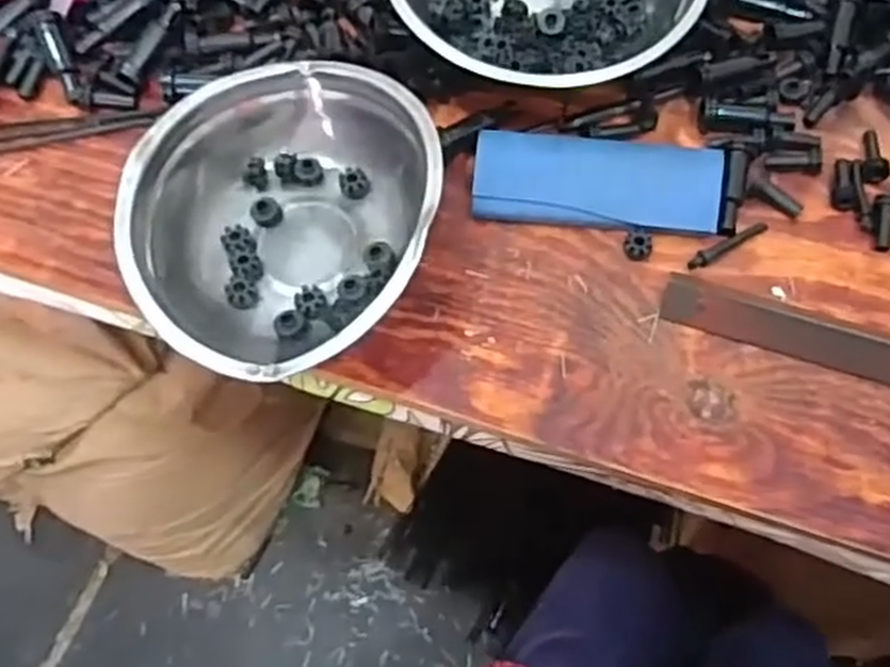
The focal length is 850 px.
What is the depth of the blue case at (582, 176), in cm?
56.1
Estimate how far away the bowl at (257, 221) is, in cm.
52.5
